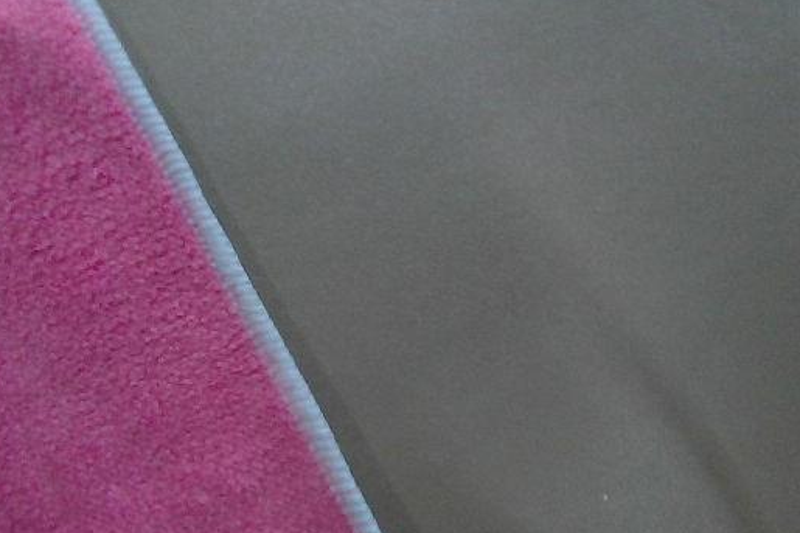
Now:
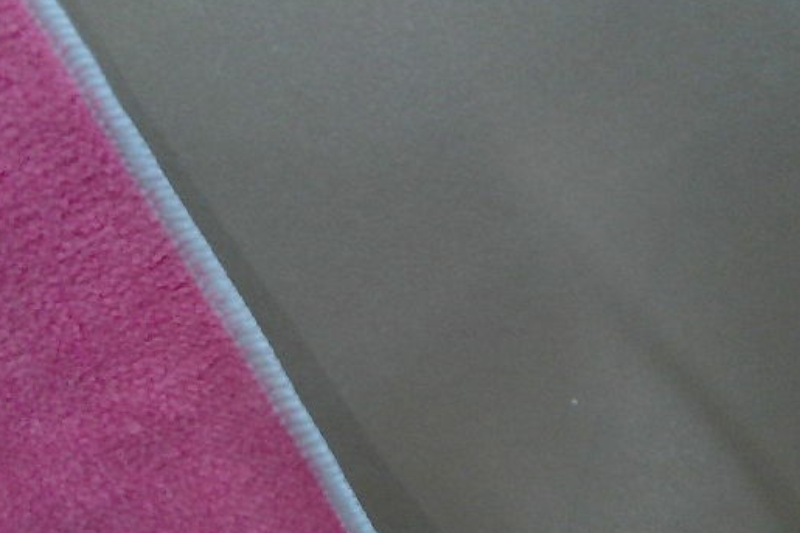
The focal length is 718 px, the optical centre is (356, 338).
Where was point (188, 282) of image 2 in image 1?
[260, 369]
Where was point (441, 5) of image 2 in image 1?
[503, 131]
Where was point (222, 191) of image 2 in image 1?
[295, 288]
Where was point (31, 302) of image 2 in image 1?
[118, 378]
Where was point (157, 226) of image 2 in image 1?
[235, 317]
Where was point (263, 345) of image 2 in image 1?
[325, 431]
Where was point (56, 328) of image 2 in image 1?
[138, 403]
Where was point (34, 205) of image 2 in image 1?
[126, 292]
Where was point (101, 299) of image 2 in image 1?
[181, 379]
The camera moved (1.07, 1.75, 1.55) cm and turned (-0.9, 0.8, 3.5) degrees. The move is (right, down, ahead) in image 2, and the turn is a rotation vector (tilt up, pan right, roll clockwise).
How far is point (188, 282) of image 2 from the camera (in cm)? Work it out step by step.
Match in image 1: (260, 369)
Lens distortion: small
Without the rotation = (260, 369) rotated by (0.9, -0.8, -3.5) degrees = (252, 364)
Shift in y = 364 − 282 = 82 px
Pixels from centre = 364 − 338 = 26 px
Depth = (focal length × move down − pixels from centre × move ahead) ÷ shift = (718 × 1.75 − 26 × 1.55) ÷ 82 = (1256.5 − 40.3) ÷ 82 = 1216.2 ÷ 82 = 14.8 cm
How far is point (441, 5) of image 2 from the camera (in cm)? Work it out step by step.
Match in image 1: (503, 131)
Lens distortion: small
Without the rotation = (503, 131) rotated by (0.9, -0.8, -3.5) degrees = (480, 111)
Shift in y = 111 − 5 = 106 px
Pixels from centre = 111 − 338 = -227 px
Depth = (focal length × move down − pixels from centre × move ahead) ÷ shift = (718 × 1.75 − (-227) × 1.55) ÷ 106 = (1256.5 − (-351.85)) ÷ 106 = 1608.35 ÷ 106 = 15.2 cm
